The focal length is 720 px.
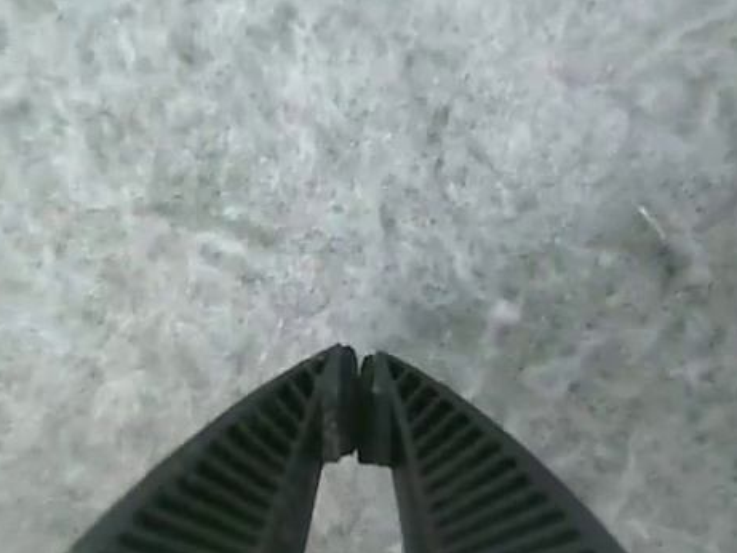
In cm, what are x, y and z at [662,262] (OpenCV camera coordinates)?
(5.9, -0.3, 14.2)

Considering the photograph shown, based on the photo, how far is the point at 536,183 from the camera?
13.8 cm

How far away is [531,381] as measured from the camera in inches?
5.72

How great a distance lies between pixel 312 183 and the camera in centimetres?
13.7

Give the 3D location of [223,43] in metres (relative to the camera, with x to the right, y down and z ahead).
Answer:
(-0.026, -0.042, 0.132)

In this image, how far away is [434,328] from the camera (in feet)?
0.468

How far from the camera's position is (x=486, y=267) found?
14.1cm

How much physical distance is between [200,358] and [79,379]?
0.074 ft

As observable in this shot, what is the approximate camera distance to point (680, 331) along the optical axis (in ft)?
0.475

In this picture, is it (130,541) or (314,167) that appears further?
(314,167)

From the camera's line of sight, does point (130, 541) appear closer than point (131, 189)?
Yes

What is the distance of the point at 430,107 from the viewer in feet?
0.443

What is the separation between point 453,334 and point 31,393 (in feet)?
0.265

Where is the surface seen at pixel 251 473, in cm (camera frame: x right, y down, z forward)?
(-1.6, 2.6, 9.9)

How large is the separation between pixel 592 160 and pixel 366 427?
0.220 feet

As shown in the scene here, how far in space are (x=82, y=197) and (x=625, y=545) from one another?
0.130 m

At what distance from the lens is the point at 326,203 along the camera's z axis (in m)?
0.137

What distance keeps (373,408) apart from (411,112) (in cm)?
5.6

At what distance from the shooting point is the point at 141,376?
142 millimetres

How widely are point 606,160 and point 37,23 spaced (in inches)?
4.22

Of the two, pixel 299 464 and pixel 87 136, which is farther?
pixel 87 136
